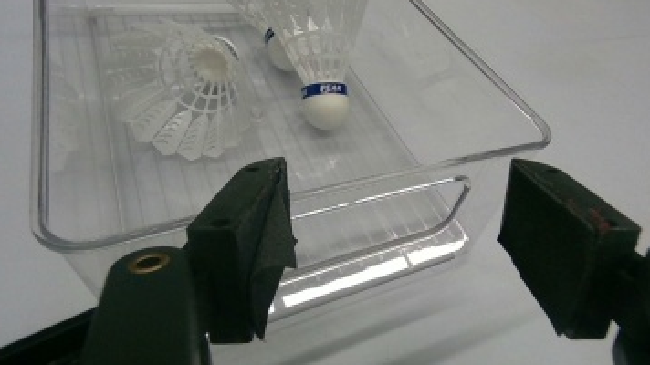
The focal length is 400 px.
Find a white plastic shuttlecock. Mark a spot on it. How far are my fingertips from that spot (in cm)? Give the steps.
Where the fingertips would meet: pixel (396, 196), depth: about 10.8 cm
White plastic shuttlecock: pixel (178, 88), depth: about 21.3 cm
Forward = object depth - fingertip depth = 21.3 - 10.8 = 10.5 cm
Right of the fingertips: about -11.3 cm
Down from the fingertips: about -6.3 cm
Distance = sqrt(forward^2 + right^2 + down^2) = sqrt(10.5^2 + (-11.3)^2 + (-6.3)^2) = 16.7 cm
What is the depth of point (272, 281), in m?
0.092
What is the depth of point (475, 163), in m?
0.129
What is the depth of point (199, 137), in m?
0.209
